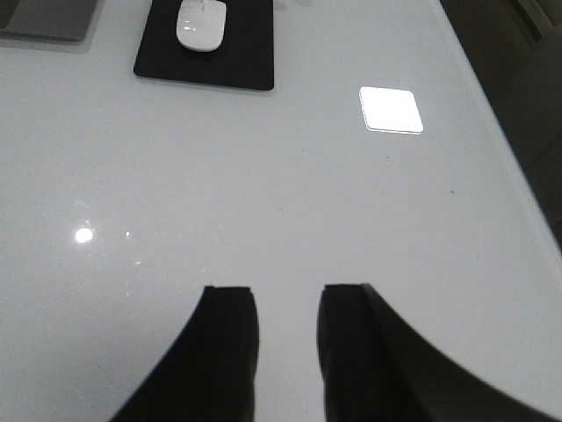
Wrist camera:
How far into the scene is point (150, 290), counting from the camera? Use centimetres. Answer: 35.6 centimetres
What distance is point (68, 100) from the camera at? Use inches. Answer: 18.1 inches
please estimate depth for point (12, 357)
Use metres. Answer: 0.312 metres
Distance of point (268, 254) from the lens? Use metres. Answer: 0.392 metres
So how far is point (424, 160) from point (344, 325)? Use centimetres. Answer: 43.2 centimetres
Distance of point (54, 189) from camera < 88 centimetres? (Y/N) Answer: Y
